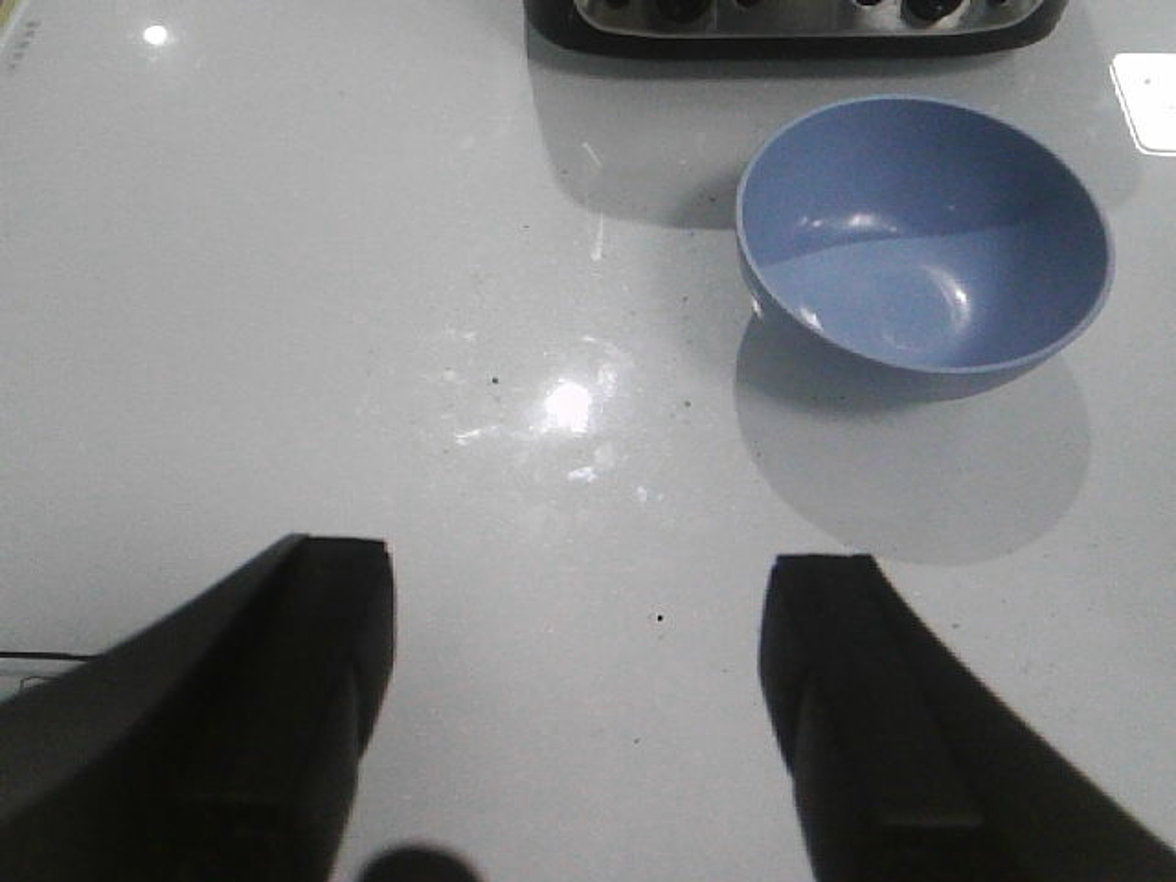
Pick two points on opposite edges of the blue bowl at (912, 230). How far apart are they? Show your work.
Physical size ≈ 13.4 cm
Edges: (750, 164), (1096, 312)
Size in pixels = sqrt((1096 - 750)^2 + (312 - 164)^2) = 376 px
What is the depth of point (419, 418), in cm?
35.7
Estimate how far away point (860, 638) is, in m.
0.094
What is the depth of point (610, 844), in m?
0.277
